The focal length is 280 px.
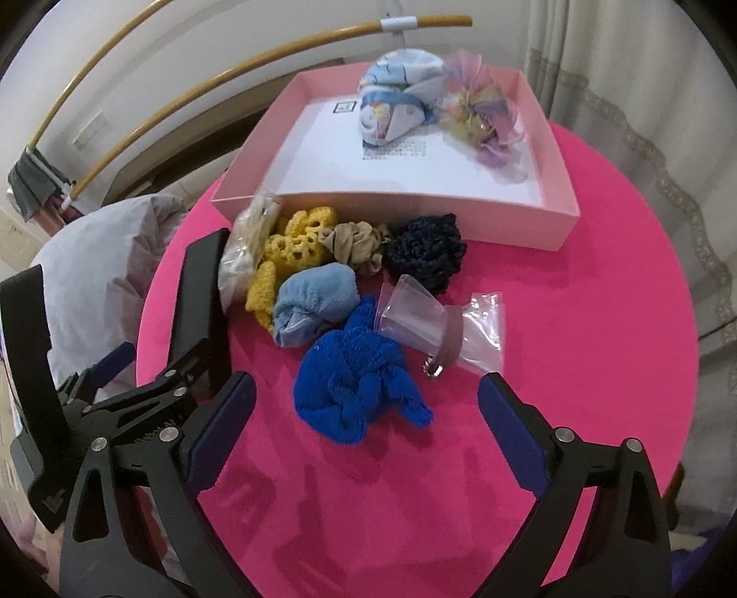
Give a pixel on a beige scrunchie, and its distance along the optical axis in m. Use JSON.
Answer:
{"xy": [359, 244], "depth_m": 0.177}

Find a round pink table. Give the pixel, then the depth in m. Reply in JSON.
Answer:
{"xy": [576, 331], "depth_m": 0.158}

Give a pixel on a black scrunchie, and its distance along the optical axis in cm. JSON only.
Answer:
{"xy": [426, 249], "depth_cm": 16.9}

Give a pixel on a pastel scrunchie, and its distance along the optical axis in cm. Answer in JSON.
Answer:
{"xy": [484, 120], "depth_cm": 19.1}

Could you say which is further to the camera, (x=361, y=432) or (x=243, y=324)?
(x=243, y=324)

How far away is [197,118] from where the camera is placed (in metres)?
1.016

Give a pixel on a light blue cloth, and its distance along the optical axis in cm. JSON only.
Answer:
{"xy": [318, 304], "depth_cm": 16.1}

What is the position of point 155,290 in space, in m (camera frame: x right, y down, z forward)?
(-0.228, -0.009, 0.249)

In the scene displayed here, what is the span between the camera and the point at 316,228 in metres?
0.186

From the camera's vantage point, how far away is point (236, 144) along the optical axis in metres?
1.007

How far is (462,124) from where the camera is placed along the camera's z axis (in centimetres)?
21.2

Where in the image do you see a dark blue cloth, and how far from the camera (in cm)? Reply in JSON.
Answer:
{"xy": [359, 382], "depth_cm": 13.9}

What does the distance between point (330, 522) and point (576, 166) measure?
37.7 centimetres

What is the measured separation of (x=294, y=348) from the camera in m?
0.194

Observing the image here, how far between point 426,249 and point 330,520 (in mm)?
186

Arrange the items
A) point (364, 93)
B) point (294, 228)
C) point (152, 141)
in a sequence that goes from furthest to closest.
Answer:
point (152, 141)
point (364, 93)
point (294, 228)

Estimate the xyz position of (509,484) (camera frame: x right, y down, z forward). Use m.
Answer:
(0.090, 0.116, 0.132)

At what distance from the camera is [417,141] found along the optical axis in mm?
248

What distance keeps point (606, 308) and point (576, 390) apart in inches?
2.72

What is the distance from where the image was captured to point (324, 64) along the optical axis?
952mm

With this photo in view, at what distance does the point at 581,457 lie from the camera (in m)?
0.053

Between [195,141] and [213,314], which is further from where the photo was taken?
[195,141]

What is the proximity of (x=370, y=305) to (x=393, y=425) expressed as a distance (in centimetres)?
7.6
